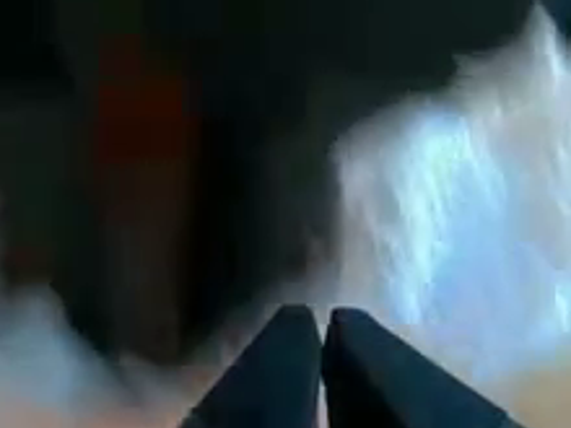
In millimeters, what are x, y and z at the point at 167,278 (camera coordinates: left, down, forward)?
(21, 11, 149)

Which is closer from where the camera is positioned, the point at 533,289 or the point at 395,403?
the point at 395,403

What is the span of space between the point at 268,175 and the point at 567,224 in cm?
20.2

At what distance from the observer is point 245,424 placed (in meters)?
0.072

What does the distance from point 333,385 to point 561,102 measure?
0.874ft

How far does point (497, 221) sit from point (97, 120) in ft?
0.678

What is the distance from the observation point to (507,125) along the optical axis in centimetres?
31.8

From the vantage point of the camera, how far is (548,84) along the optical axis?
13.06 inches

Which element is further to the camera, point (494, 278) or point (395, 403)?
point (494, 278)

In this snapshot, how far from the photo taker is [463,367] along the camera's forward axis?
279 mm

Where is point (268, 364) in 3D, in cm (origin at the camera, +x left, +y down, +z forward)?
(0.2, 1.5, 8.5)

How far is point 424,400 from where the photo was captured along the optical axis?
3.08 inches

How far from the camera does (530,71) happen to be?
0.331 metres

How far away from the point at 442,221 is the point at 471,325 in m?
0.037

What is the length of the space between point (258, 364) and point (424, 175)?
222 millimetres

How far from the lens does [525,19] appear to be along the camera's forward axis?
0.077 m

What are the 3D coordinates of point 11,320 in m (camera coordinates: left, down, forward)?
(0.079, 0.031, 0.240)

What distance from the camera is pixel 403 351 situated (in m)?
0.091

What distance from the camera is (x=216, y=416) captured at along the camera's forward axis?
0.074 metres

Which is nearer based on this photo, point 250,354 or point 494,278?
point 250,354

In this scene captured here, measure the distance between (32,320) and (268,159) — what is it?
0.435 feet
